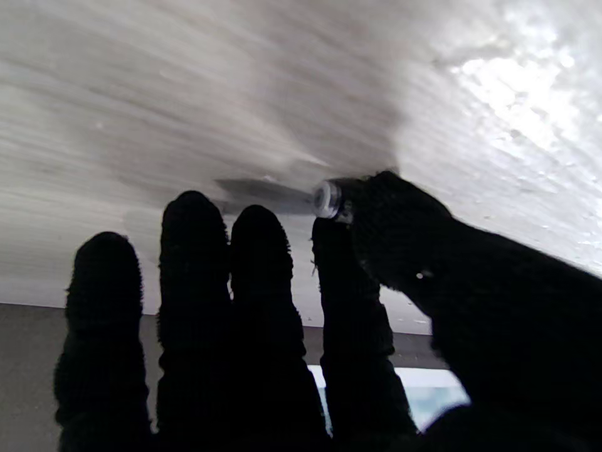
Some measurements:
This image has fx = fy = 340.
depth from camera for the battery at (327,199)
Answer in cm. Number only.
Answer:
9.9
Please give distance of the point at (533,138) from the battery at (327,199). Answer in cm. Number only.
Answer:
5.1
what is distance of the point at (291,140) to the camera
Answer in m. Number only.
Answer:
0.078
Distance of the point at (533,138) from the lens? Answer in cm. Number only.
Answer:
8.1
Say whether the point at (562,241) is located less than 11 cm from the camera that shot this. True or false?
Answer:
false
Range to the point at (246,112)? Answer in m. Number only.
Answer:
0.069
